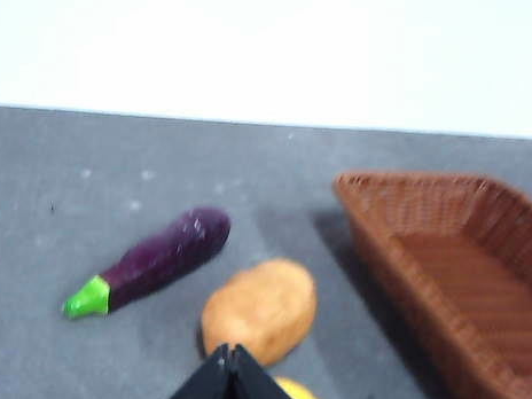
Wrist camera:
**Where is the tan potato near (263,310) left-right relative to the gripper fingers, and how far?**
Right by 21 mm.

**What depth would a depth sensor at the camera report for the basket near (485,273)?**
482 mm.

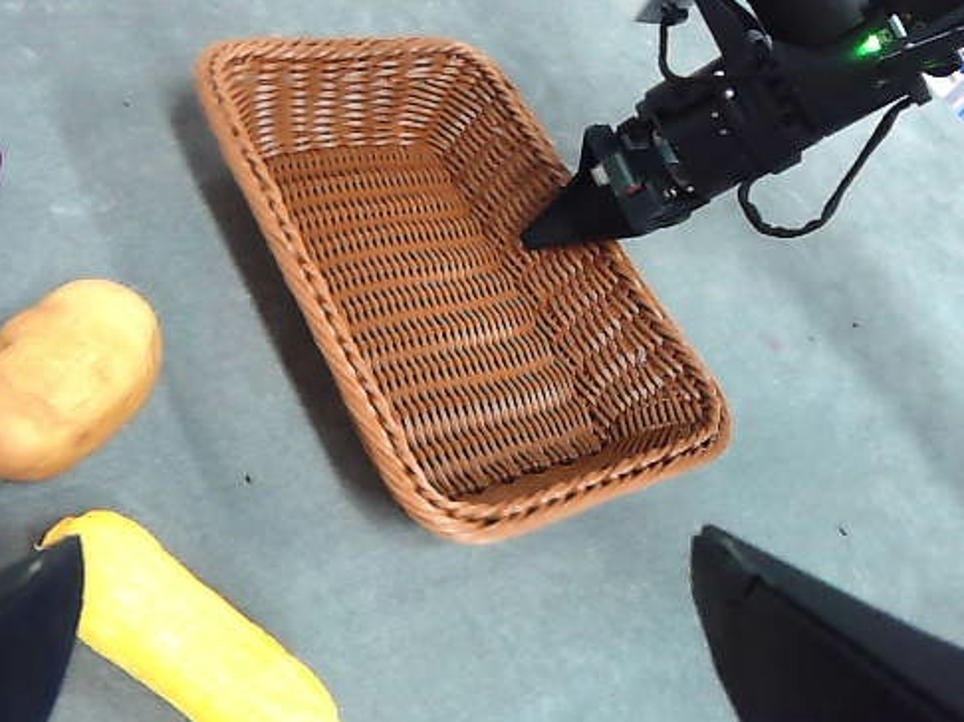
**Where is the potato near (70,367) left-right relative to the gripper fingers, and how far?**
Left by 122 mm.

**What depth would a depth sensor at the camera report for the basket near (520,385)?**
481 mm.

